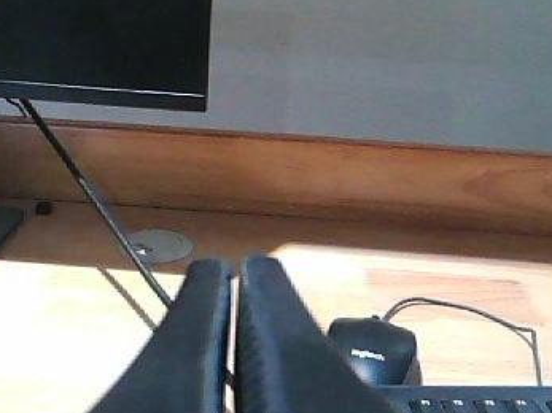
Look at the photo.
### Give the depth of the desk seen at x=29, y=385 relative to the camera.
~51.5 cm.

### How far is the spot at x=268, y=385 from where the picture was taken?
~8.6 cm.

### how far away is the spot at x=541, y=223 from the camera in this shot
~77.3 cm.

### What's the distance from my viewpoint to the spot at x=248, y=178?
~76.8 cm.

